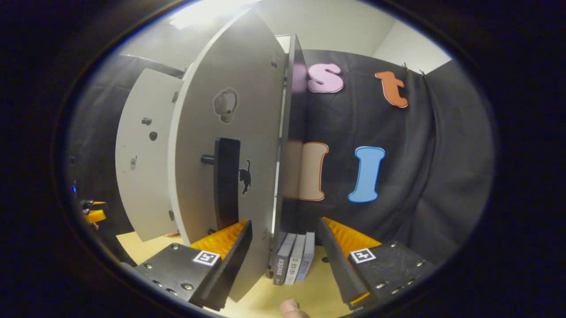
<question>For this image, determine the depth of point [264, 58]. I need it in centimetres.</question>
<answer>That's 20.4 centimetres.</answer>
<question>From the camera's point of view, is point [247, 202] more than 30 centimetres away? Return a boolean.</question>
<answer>false</answer>
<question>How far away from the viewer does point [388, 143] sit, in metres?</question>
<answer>Maybe 0.546 metres.</answer>
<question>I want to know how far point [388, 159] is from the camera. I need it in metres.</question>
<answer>0.556 metres from the camera.</answer>
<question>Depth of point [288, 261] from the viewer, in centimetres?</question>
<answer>Approximately 34.5 centimetres.</answer>
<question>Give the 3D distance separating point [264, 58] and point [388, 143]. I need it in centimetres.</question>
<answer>Roughly 65.8 centimetres.</answer>
